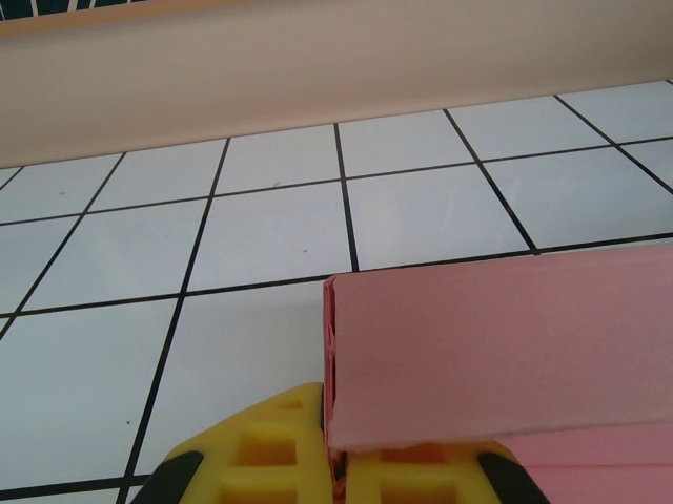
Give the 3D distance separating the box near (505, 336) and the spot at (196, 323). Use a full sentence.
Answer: The Euclidean distance from the box near (505, 336) to the spot at (196, 323) measures 179 mm.
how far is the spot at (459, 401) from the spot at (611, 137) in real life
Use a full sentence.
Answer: The straight-line distance between the spot at (611, 137) and the spot at (459, 401) is 328 mm.
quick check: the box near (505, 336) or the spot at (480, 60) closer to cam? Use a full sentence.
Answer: In this photo, of the box near (505, 336) and the spot at (480, 60), the one closer to the camera is the box near (505, 336).
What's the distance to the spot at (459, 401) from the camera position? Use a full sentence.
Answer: Measured from the camera, the spot at (459, 401) is 65 mm away.
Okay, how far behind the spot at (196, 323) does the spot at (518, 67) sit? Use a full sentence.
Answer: The depth of the spot at (518, 67) exceeds that of the spot at (196, 323) by 172 mm.
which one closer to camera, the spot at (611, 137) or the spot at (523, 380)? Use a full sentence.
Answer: In the comparison between the spot at (611, 137) and the spot at (523, 380), the closer to the camera is the spot at (523, 380).
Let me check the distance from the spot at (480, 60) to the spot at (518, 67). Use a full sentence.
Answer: The direct distance between the spot at (480, 60) and the spot at (518, 67) works out to 39 mm.
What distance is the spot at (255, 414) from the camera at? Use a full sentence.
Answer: The spot at (255, 414) appears at a camera distance of 76 mm.
